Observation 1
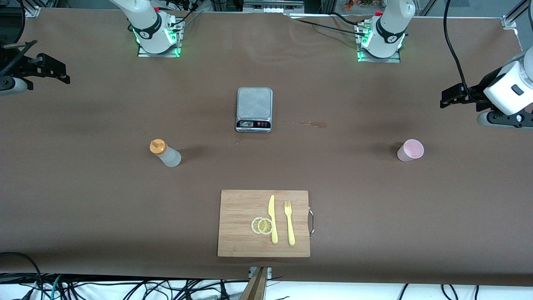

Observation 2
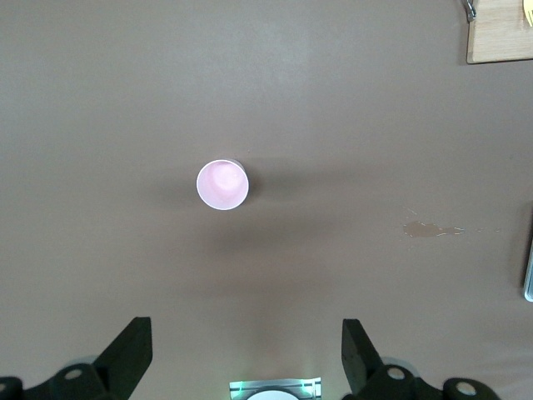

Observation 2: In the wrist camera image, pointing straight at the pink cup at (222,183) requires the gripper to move up.
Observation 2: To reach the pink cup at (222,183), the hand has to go left.
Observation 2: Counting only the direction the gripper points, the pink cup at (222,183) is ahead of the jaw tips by 15.3 inches.
